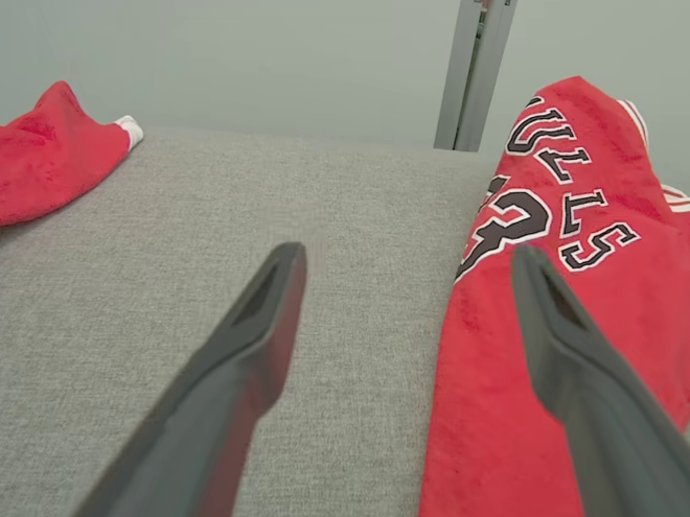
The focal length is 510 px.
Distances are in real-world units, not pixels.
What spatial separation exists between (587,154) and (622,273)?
104mm

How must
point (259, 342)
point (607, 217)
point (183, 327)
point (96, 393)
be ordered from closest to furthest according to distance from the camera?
1. point (259, 342)
2. point (96, 393)
3. point (183, 327)
4. point (607, 217)

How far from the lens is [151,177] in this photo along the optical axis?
1.228 feet

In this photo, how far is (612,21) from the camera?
682mm

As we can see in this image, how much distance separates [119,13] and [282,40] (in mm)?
214

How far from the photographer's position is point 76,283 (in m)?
0.276

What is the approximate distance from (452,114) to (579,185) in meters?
0.488

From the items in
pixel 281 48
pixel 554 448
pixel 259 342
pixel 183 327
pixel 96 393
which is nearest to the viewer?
pixel 259 342

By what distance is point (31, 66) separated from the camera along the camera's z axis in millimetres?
719

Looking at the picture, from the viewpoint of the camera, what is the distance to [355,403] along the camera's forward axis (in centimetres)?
22.9

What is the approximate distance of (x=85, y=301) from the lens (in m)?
0.267

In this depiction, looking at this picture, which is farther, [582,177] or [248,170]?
[248,170]

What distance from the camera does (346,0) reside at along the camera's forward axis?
667 millimetres

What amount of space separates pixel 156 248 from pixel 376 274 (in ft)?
0.421

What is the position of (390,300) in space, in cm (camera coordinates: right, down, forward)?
(2.6, 2.3, 28.1)

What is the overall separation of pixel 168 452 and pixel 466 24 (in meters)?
0.740

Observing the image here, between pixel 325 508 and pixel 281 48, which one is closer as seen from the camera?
pixel 325 508

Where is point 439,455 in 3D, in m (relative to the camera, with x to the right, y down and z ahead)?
(0.037, 0.077, 0.200)

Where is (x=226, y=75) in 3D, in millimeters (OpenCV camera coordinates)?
(-167, -261, 726)

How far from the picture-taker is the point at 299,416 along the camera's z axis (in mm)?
223

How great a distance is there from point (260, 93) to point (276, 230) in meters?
0.479

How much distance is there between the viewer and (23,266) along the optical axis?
0.285 m

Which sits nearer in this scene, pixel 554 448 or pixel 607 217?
pixel 554 448
